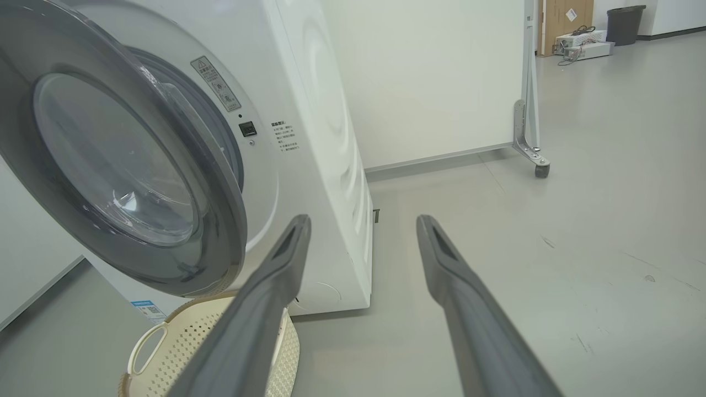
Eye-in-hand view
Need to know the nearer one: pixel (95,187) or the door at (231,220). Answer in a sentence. The door at (231,220) is closest.
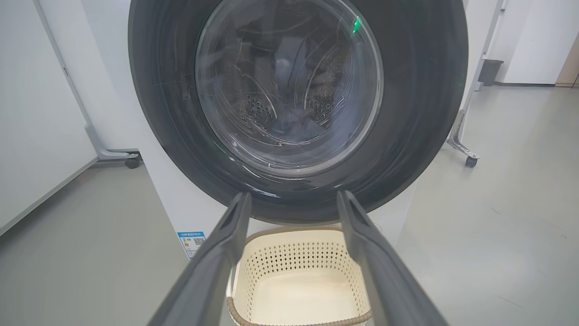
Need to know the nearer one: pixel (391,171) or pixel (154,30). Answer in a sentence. Pixel (154,30) is closest.
